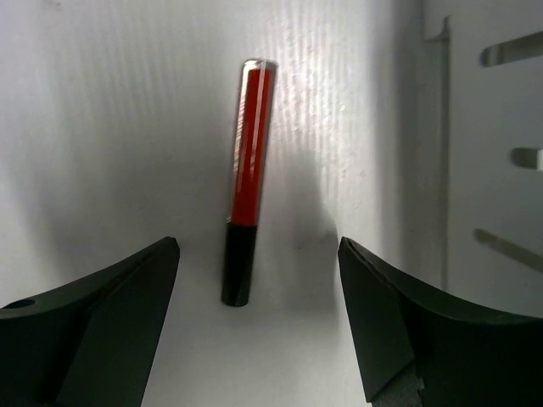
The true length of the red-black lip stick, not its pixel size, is 11 cm.
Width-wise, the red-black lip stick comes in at 1 cm.
